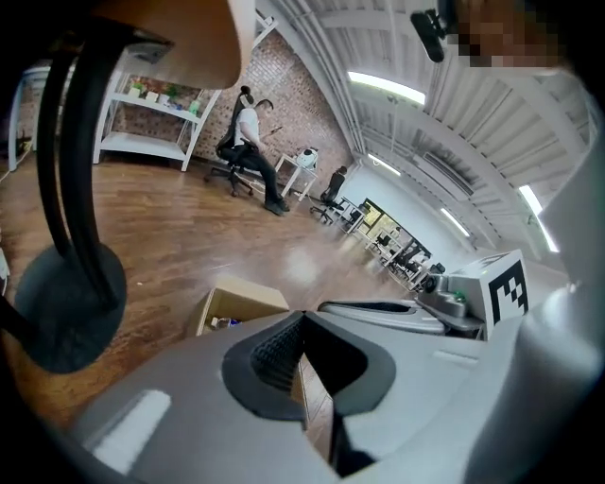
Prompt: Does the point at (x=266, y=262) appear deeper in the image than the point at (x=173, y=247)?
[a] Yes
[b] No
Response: a

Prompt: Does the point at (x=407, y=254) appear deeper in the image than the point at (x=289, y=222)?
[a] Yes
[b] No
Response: a

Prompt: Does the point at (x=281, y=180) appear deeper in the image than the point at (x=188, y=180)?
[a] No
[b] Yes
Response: b

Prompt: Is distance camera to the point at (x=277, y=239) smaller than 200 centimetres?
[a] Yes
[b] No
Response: a

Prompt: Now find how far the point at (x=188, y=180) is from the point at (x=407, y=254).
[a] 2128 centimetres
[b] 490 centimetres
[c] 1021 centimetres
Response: b

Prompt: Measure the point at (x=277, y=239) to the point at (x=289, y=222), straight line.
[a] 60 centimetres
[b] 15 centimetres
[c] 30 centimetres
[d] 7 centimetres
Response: a

